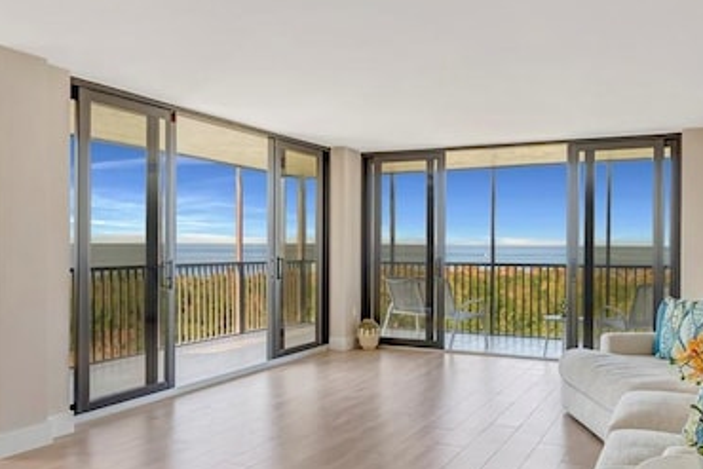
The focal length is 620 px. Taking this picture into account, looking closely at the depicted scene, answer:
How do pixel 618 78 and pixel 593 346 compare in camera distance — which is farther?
pixel 593 346

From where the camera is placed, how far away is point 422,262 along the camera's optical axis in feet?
24.3

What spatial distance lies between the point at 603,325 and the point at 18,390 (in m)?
5.25

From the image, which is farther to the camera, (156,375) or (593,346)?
(593,346)

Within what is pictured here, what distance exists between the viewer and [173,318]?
533 cm

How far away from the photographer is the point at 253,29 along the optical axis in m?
3.35

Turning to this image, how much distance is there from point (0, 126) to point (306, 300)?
156 inches

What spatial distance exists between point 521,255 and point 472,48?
15.6 ft

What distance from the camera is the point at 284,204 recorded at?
680 centimetres

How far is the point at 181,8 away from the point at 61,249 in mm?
2024

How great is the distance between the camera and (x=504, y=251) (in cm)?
790

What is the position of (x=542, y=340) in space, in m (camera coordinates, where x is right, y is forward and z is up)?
(2.53, 7.94, -1.41)

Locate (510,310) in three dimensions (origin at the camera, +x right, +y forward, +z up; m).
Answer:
(2.12, 8.02, -1.01)

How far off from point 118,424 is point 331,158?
4.05 m

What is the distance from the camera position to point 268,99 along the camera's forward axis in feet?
16.4

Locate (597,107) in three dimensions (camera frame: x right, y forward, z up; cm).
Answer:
(203, 496, 105)

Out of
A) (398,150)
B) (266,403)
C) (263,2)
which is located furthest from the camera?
(398,150)

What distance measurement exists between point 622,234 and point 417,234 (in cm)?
235

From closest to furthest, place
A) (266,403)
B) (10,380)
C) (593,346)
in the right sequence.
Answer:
(10,380) → (266,403) → (593,346)

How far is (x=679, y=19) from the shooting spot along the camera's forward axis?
3.03 metres

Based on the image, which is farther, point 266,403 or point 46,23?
point 266,403

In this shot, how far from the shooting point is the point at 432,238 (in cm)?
730

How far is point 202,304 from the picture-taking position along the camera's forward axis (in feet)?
26.6
